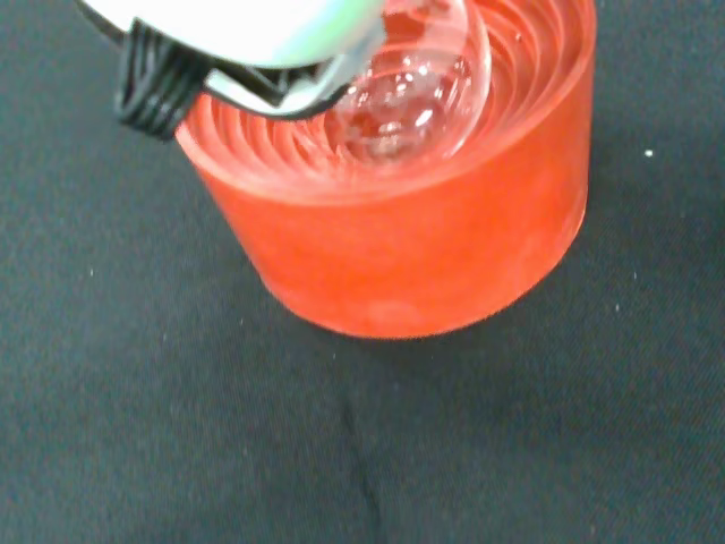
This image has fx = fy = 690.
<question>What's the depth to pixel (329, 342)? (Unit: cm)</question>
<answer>Roughly 17.0 centimetres</answer>
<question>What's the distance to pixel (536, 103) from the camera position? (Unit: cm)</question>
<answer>Roughly 13.7 centimetres</answer>
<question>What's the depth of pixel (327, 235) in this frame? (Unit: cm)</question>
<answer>Roughly 13.4 centimetres</answer>
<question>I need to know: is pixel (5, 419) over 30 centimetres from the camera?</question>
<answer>No</answer>
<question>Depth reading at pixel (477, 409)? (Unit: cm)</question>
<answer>Roughly 15.3 centimetres</answer>
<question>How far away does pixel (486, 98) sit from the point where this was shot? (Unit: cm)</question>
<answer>Roughly 15.0 centimetres</answer>
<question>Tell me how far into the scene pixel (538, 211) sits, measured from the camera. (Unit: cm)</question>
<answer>Roughly 14.7 centimetres</answer>
